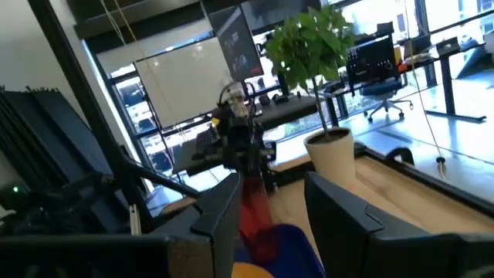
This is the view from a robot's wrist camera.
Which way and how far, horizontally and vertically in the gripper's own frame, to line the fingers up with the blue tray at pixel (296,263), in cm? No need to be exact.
Right 8 cm / down 34 cm.

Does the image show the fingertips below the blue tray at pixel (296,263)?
No.

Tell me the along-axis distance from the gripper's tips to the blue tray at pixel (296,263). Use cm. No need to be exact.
Around 27 cm.

